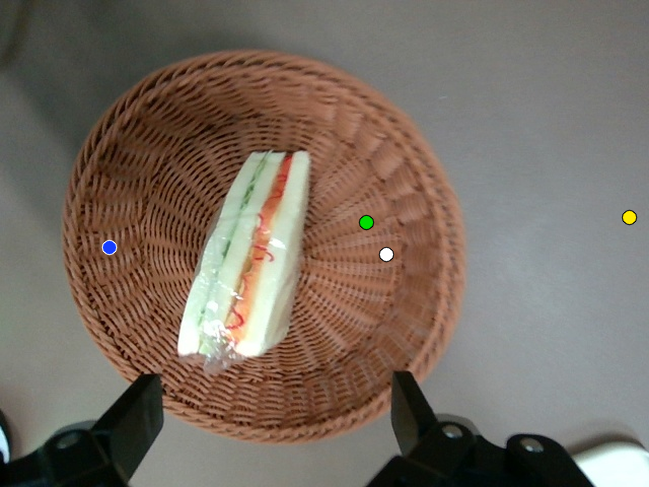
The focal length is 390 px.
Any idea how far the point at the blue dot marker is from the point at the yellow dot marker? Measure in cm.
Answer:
about 40.4 cm
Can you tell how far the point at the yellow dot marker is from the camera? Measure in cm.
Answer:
about 30.0 cm
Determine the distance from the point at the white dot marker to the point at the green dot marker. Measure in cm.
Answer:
about 3.0 cm
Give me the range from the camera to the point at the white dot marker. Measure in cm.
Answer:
about 30.9 cm
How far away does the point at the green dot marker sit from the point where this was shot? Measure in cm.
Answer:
about 30.2 cm
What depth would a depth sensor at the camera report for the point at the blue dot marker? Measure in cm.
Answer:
about 30.7 cm
